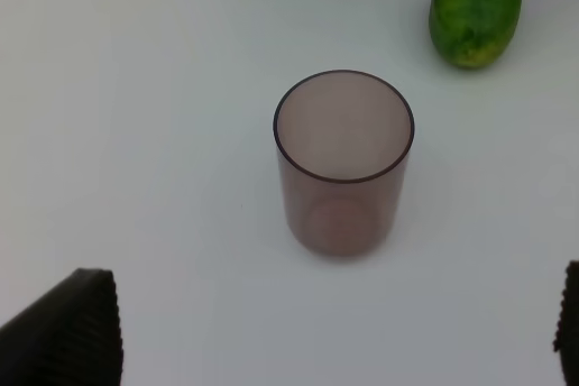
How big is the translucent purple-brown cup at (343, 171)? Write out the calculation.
Real size ≈ 10.6 cm
Edge pixels: (343, 71), (343, 255)
Size in the image = 255 - 71 = 184 px
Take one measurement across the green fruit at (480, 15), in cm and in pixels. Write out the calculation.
Real size ≈ 5.8 cm
Edge pixels: (430, 5), (516, 22)
Size in the image = sqrt((516 - 430)^2 + (22 - 5)^2) = 88 px
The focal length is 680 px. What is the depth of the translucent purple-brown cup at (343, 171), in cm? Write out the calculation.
Distance from the camera = focal length * real size / size in the image = 680 * 10.6 / 184 = 39.2 cm
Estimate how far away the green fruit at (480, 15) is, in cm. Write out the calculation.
Distance from the camera = focal length * real size / size in the image = 680 * 5.8 / 88 = 44.8 cm
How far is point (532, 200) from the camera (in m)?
0.427
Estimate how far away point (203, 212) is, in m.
0.425
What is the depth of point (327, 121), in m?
0.378
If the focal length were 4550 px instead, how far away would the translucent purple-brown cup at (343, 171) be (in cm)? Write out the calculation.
Distance from the camera = focal length * real size / size in the image = 4550 * 10.6 / 184 = 262.1 cm
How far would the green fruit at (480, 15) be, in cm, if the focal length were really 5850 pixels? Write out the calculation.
Distance from the camera = focal length * real size / size in the image = 5850 * 5.8 / 88 = 385.6 cm
